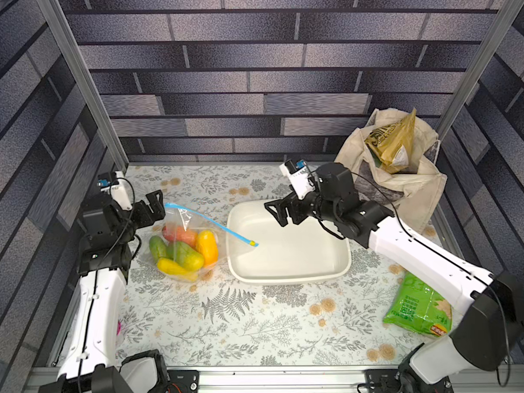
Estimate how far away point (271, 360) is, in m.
0.80
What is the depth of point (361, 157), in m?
0.91
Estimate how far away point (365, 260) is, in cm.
97.5
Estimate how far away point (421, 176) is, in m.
0.90
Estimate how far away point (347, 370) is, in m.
0.79
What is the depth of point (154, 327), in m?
0.85
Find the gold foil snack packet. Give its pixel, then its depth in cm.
(389, 144), 94.8 cm
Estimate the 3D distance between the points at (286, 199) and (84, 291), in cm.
42.2
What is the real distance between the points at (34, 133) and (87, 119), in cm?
27.2
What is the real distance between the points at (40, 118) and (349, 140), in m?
0.84
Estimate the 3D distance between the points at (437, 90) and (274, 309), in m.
0.88
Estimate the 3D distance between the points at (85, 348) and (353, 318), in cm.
67.1
